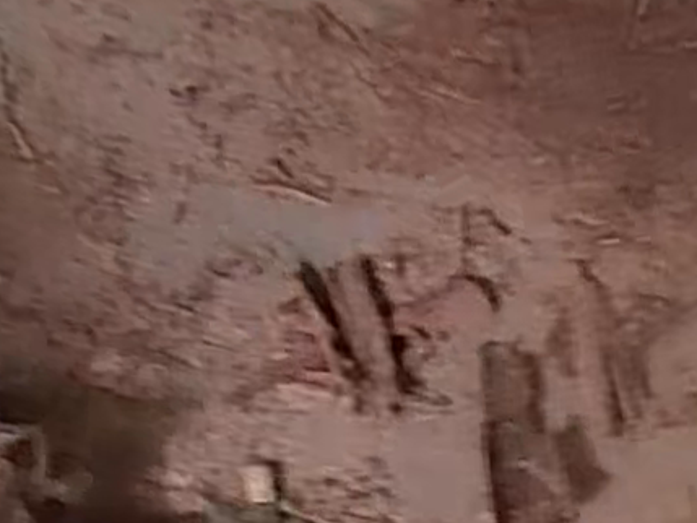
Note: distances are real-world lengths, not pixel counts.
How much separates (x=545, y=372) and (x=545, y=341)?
0.059 meters

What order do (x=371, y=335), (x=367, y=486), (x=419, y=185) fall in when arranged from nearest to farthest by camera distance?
1. (x=367, y=486)
2. (x=371, y=335)
3. (x=419, y=185)

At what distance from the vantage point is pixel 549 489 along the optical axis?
5.575ft

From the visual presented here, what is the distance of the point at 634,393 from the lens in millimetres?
1853

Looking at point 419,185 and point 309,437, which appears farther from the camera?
point 419,185

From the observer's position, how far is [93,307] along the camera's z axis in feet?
6.102

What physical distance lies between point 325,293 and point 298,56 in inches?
19.06

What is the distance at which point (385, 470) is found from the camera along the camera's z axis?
1.706 m

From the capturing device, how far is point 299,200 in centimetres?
204.1

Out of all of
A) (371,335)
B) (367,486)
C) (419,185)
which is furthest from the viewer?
(419,185)

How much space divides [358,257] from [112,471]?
55.2 centimetres

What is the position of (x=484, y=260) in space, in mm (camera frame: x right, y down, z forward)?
(236, 0, 1969)

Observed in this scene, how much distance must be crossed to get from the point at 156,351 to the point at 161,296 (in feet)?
0.371

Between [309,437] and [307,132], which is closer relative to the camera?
[309,437]

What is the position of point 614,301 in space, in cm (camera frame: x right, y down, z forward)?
(45.6, 6.9, 193.7)

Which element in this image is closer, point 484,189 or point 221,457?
point 221,457

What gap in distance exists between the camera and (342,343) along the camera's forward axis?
1.858m

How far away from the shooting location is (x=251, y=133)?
207.0 centimetres

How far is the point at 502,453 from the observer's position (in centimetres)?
172.1

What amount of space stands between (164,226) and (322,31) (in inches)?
20.08

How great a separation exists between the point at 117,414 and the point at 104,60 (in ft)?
2.299

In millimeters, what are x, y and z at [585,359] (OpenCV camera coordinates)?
(392, 163, 1864)

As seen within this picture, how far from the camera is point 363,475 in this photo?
1703 millimetres
